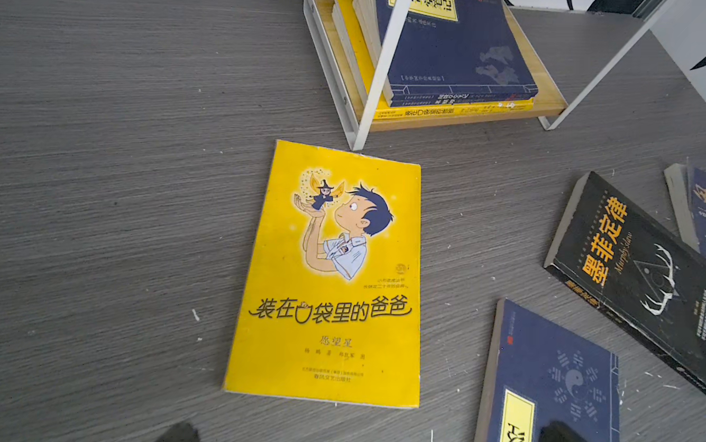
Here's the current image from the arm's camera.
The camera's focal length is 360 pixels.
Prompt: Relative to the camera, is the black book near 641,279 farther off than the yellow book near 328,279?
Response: Yes.

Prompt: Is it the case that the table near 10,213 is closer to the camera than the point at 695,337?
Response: Yes.

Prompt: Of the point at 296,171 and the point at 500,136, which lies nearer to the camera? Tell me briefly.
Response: The point at 296,171 is closer to the camera.

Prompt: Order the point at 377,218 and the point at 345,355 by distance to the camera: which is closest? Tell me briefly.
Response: Pretty sure it's the point at 345,355.

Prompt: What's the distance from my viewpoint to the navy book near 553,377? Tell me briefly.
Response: Somewhere near 31 cm.

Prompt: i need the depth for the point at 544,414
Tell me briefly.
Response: About 29 cm.

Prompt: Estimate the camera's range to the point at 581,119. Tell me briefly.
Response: Looks like 51 cm.

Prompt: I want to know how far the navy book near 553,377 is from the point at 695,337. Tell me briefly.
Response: approx 19 cm

